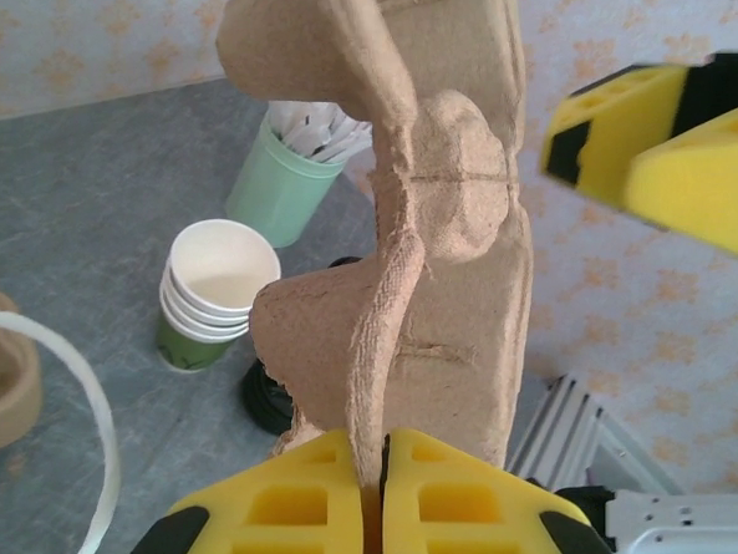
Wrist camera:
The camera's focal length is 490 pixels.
**Camera distance of the spot at x=695, y=382? I need it in inches.**
approximately 26.7 inches

**Camera distance of the spot at x=60, y=167? I need it in inches.**
approximately 21.6 inches

**Camera distance of the spot at x=700, y=234? I need it in inches.**
approximately 5.1 inches

**Camera distance of the spot at x=647, y=386? I need it in inches.**
approximately 28.5 inches

**Camera distance of the spot at x=683, y=351? I need it in inches.**
approximately 26.3 inches

**Camera distance of the spot at x=346, y=10? I need it in inches.**
approximately 3.1 inches

**Range to the spot at x=452, y=127? I need it in inches.**
approximately 3.5 inches

**Taking depth into account, what's the distance between the spot at x=683, y=351 and the spot at x=700, y=234? I need it in inches.**
approximately 25.6 inches

